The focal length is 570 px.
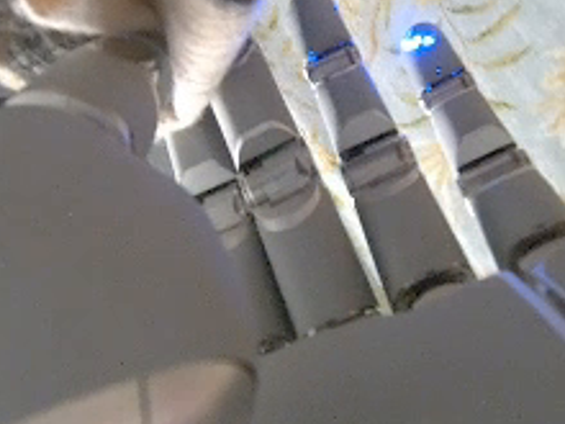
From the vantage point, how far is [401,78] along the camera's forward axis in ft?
2.344

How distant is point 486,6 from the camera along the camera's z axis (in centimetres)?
63.8

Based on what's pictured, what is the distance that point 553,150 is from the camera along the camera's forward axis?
621 mm

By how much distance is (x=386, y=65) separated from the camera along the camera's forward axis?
72.3 centimetres
